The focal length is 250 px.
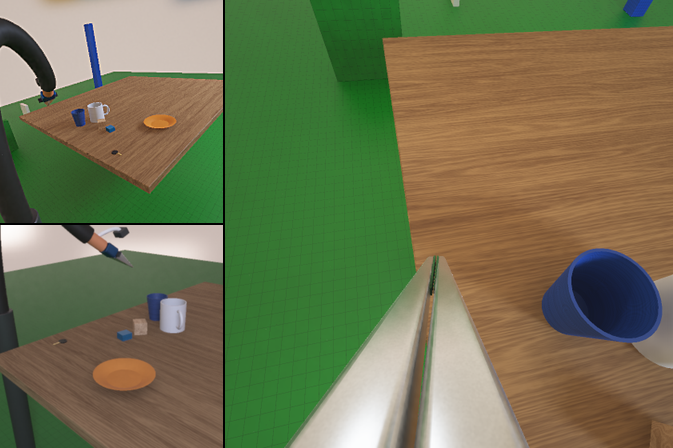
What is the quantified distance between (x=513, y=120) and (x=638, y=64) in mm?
351

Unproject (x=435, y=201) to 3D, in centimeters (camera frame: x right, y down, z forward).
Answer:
(-1.8, -3.0, 34.4)

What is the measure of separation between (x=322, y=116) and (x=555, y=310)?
1.58 metres

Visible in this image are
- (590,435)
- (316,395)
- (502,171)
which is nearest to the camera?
(590,435)

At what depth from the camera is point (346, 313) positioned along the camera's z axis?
939 mm

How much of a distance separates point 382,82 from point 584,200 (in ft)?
5.28

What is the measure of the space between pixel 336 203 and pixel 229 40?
1.59m

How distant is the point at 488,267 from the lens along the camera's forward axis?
1.000ft

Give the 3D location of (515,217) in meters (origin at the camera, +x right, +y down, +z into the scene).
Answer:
(0.089, -0.009, 0.340)

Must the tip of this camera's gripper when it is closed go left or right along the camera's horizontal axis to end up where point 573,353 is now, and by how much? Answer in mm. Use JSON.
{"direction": "right", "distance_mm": 137}

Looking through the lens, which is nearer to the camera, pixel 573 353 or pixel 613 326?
pixel 613 326

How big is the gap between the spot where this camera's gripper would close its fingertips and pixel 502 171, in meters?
0.28

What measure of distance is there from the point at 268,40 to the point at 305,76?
1.652 feet

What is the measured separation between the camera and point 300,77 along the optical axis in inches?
61.47

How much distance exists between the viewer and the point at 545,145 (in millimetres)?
406

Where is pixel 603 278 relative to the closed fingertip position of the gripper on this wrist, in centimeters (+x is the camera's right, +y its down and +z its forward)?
(16.2, 3.8, 12.7)

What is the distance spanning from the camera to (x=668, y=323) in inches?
8.97

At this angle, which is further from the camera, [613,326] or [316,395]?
[316,395]

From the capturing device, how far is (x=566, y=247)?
0.32 m

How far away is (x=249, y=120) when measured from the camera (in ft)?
4.48

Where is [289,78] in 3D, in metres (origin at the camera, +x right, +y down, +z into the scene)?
(-0.975, -0.891, 1.548)

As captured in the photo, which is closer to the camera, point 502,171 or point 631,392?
point 631,392

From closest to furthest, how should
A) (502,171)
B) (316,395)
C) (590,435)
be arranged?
1. (590,435)
2. (502,171)
3. (316,395)

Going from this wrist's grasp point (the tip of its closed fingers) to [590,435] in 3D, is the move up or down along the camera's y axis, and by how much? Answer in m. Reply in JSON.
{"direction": "down", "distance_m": 0.179}

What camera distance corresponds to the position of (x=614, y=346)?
0.890 feet

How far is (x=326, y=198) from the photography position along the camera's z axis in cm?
116.6

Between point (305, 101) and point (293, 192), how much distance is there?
2.096 feet
